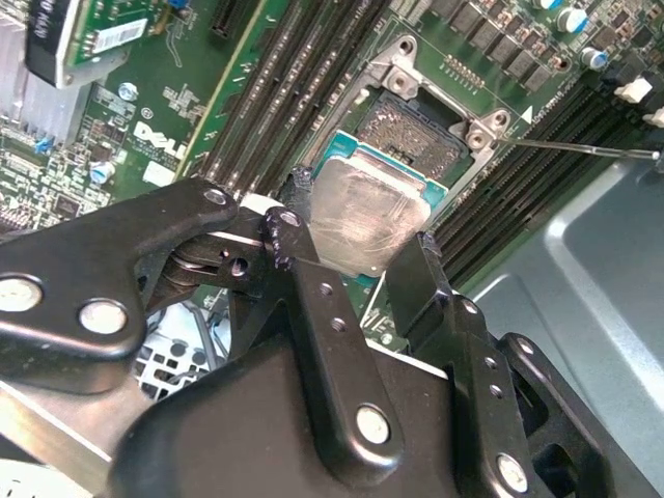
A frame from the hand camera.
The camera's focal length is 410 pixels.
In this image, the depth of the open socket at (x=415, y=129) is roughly 7 inches.
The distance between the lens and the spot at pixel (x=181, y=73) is 7 inches.
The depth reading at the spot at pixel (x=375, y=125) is 7 inches.
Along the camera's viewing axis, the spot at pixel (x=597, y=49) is 7 inches out.
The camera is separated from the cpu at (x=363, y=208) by 6 inches.
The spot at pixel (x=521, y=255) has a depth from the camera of 9 inches.
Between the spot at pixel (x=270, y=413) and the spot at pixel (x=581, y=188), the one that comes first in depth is the spot at pixel (x=270, y=413).
